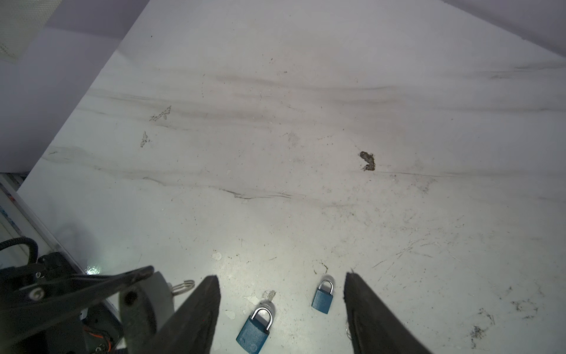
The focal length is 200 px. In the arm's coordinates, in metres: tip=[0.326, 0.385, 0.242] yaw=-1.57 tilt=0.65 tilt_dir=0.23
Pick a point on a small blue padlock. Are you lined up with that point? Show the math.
Small blue padlock: pixel (254, 332)
Where the gripper would land, going straight down: (301, 231)
Offset right in the image ≈ -0.069 m
Offset up in the image ≈ -0.133 m
Image right, in the arm's axes = (cos(yaw), sin(yaw)) = (cos(-1.57), sin(-1.57)) = (0.001, -1.000)
Image up, in the arm's axes = (-sin(yaw), cos(yaw)) = (1.000, 0.001)
Move = offset right × image right + offset up × image up = -0.069 × (0.001, -1.000) + (-0.133) × (1.000, 0.001) = (-0.133, 0.069) m
New position = tip + move = (0.326, 0.385) + (-0.133, 0.069) = (0.193, 0.454) m
Length of the move = √((-0.133)² + 0.069²) = 0.150 m
Lined up (within 0.02 m)? 0.150 ≥ 0.02, so no
